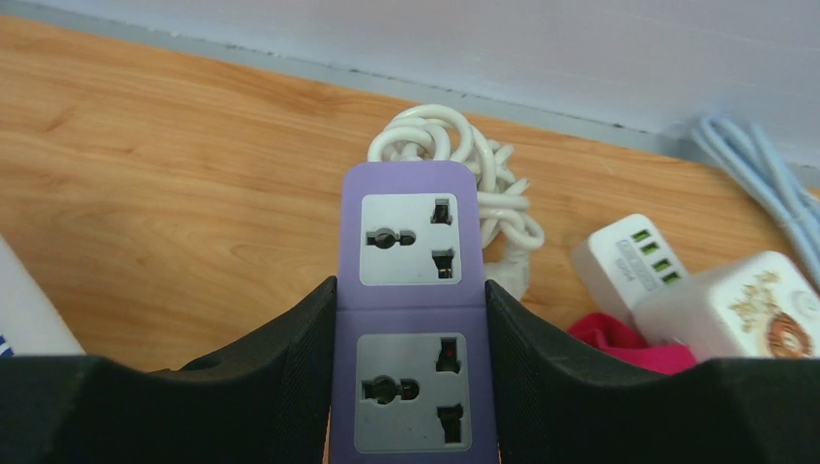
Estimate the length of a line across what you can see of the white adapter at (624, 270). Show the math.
True span ≈ 5.6 cm
Endpoints: (591, 294), (665, 241)
Apparent span = √((665 - 591)² + (294 - 241)²) = 91 px
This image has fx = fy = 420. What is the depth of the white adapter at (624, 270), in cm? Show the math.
Distance = focal length × true span / apparent span = 420 × 5.6 / 91 = 25.8 cm
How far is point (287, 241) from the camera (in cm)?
28.2
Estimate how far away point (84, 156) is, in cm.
29.8
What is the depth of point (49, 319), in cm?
15.5
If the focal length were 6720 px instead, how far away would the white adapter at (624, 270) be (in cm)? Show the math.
Distance = focal length × true span / apparent span = 6720 × 5.6 / 91 = 413.5 cm
